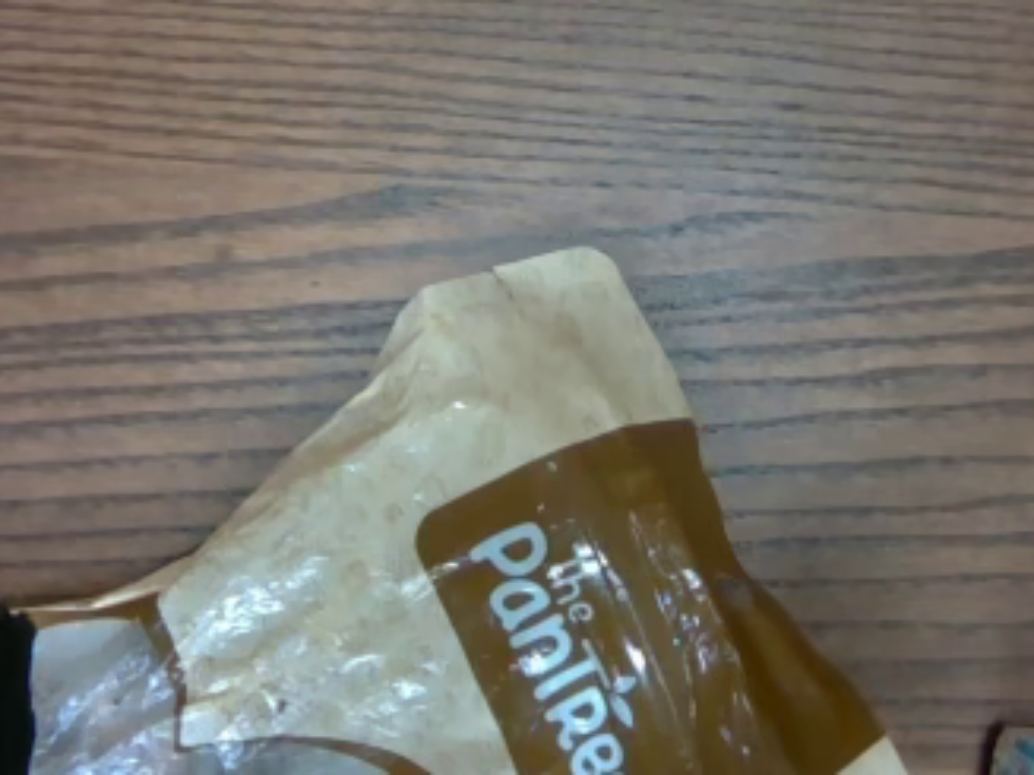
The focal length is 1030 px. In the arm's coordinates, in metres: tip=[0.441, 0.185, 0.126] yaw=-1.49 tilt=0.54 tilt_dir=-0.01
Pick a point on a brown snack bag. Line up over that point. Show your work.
Brown snack bag: at (466, 656)
Going straight down, the gripper lands at: (546, 533)
Gap right in the picture: about -0.013 m
Gap up in the picture: about -0.021 m
Picture right, in the arm's axes = (cos(yaw), sin(yaw)) = (cos(-1.49), sin(-1.49)) = (0.081, -0.997)
Picture up, in the arm's axes = (-sin(yaw), cos(yaw)) = (0.997, 0.081)
Move = gap right * picture right + gap up * picture up = -0.013 * (0.081, -0.997) + (-0.021) * (0.997, 0.081) = (-0.022, 0.011) m
Goal = tip + move = (0.441, 0.185) + (-0.022, 0.011) = (0.419, 0.196) m
Length of the move = sqrt((-0.022)^2 + 0.011^2) = 0.025 m
Already lined up (within 0.02 m)? 0.025 >= 0.02, so no
